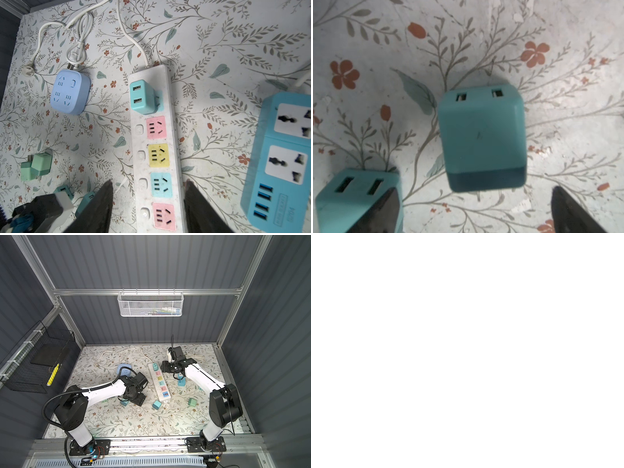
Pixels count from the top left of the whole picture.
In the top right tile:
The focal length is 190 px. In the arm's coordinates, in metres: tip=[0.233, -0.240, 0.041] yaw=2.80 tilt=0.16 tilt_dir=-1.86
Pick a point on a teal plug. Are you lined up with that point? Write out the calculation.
Teal plug: pixel (482, 136)
Going straight down, the gripper lands at: (473, 191)
Offset right in the image ≈ 0.004 m
Offset up in the image ≈ 0.029 m
Image right, in the arm's axes = (cos(yaw), sin(yaw)) = (cos(2.80), sin(2.80)) = (-0.942, 0.335)
Image up, in the arm's axes = (-sin(yaw), cos(yaw)) = (-0.335, -0.942)
Move = offset right × image right + offset up × image up = 0.004 × (-0.942, 0.335) + 0.029 × (-0.335, -0.942) = (-0.013, -0.026) m
Goal = tip + move = (0.233, -0.240) + (-0.013, -0.026) = (0.220, -0.266) m
Distance to move = √((-0.013)² + (-0.026)²) = 0.029 m
Lined up (within 0.02 m)? 0.029 ≥ 0.02, so no
